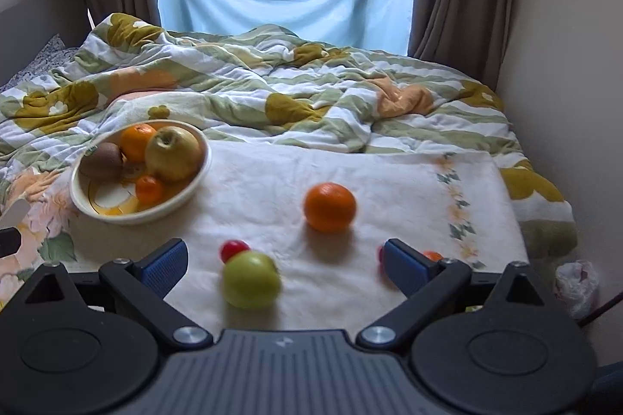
**Question:** The green-striped flowered blanket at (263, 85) or the small orange fruit at (330, 207), farther from camera?
**Answer:** green-striped flowered blanket

**Question:** how wide is the small orange fruit at (330, 207), more than 8 centimeters? Yes or no?
**Answer:** No.

**Question:** Between the small orange fruit at (330, 207) and the green-striped flowered blanket at (263, 85), how far is it, in cm? Round it.
**Answer:** 63

